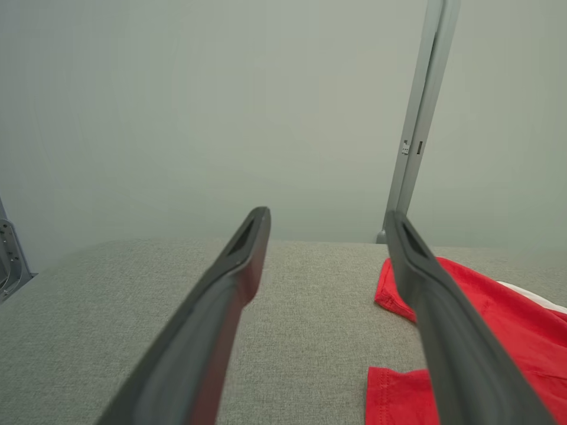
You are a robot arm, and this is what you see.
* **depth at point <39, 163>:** 575 mm.
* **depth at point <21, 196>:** 611 mm.
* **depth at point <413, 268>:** 78 mm.
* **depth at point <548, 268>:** 391 mm.
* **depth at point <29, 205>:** 624 mm.
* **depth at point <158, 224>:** 680 mm.
